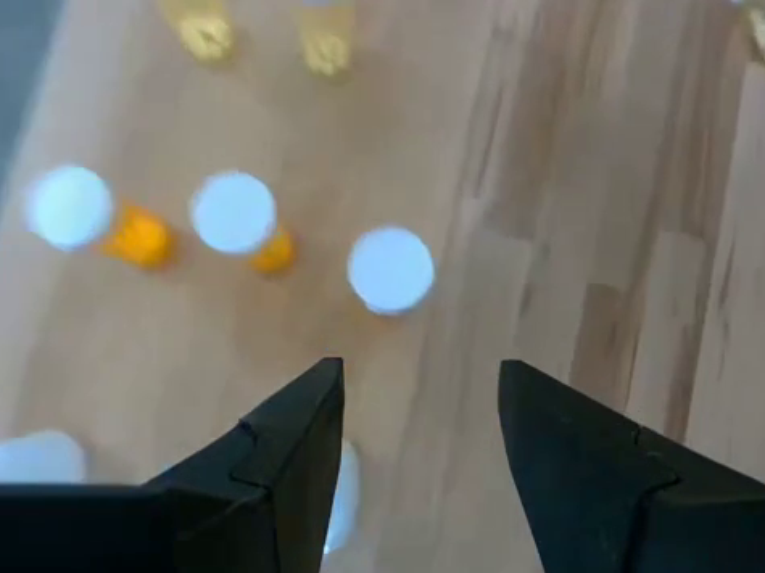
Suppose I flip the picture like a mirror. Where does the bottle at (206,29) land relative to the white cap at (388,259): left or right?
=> right
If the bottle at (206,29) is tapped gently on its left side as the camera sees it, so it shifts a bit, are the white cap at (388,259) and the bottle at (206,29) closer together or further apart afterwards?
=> closer together
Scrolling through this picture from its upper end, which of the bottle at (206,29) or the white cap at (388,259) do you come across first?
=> the bottle
